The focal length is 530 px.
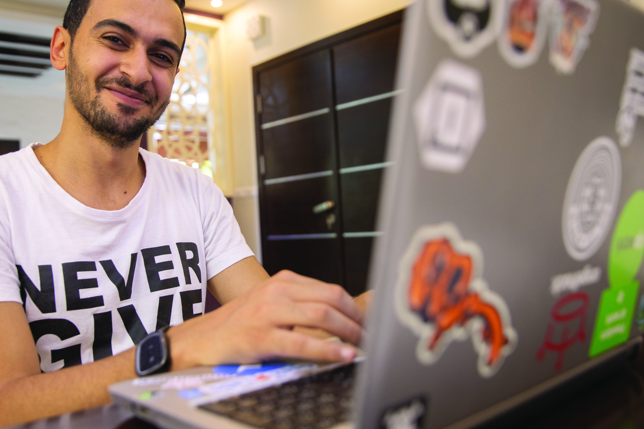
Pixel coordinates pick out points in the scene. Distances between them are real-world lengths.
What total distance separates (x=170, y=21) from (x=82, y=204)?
452 millimetres

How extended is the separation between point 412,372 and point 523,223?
0.39ft

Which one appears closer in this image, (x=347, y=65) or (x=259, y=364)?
(x=259, y=364)

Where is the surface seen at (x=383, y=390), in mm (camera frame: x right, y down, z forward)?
(31, 89, 270)

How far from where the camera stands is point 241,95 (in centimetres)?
506

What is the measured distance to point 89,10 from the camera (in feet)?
3.69

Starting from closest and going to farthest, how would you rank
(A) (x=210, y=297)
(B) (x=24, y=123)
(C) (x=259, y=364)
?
1. (C) (x=259, y=364)
2. (A) (x=210, y=297)
3. (B) (x=24, y=123)

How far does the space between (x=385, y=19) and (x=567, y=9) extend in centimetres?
377

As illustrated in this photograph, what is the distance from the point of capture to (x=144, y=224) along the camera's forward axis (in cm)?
108

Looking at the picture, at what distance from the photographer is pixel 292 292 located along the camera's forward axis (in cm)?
57

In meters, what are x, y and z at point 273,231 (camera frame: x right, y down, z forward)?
(-0.45, 0.15, 4.78)

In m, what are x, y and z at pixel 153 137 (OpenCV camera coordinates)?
(-1.53, -0.70, 4.72)

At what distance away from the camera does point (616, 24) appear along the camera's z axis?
37 centimetres

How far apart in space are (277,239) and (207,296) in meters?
3.04

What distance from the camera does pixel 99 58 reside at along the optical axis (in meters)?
1.09

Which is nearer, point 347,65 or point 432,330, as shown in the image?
point 432,330

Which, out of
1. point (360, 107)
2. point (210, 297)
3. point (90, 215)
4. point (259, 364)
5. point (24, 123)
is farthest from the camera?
point (24, 123)

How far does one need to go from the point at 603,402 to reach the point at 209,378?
1.14 feet

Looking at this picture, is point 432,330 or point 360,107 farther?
point 360,107

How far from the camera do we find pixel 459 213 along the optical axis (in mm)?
282

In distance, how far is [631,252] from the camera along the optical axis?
1.57 ft

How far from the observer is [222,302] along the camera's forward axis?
1.28m

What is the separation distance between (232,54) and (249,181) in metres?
1.27
